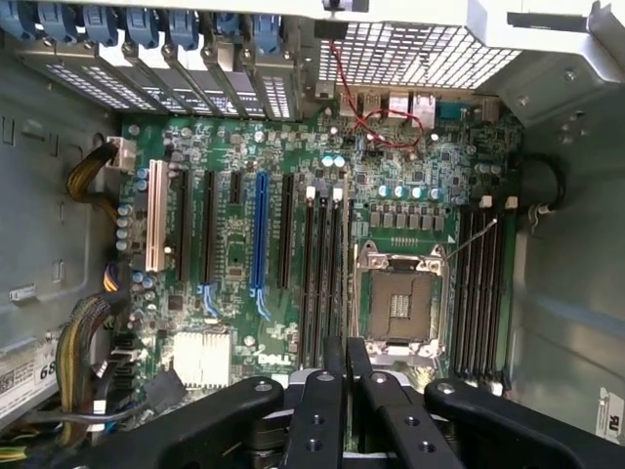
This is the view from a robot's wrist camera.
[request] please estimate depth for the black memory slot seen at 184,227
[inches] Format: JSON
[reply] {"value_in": 11.7}
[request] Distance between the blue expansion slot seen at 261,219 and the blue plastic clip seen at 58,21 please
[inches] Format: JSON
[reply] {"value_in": 6.7}
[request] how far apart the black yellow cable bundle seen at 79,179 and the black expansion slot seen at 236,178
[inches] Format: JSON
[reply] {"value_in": 4.2}
